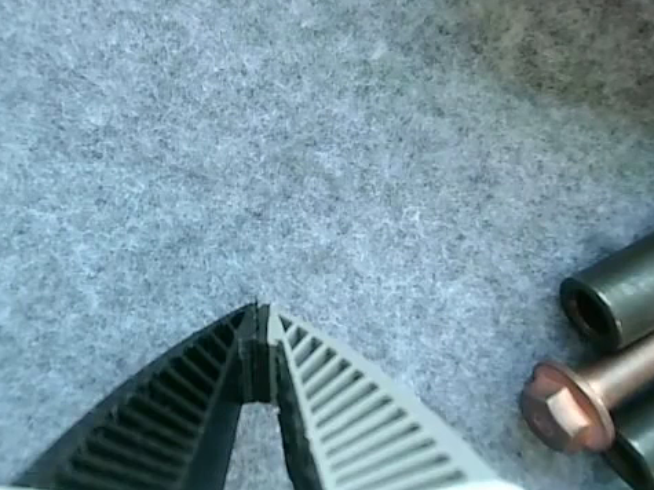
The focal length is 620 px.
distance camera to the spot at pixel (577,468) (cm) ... 14.6
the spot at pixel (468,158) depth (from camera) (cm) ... 14.3
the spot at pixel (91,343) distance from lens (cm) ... 12.7
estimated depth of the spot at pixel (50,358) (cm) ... 12.5
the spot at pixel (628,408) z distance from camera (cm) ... 13.7
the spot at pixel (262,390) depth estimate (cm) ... 11.5
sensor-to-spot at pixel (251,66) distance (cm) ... 13.4
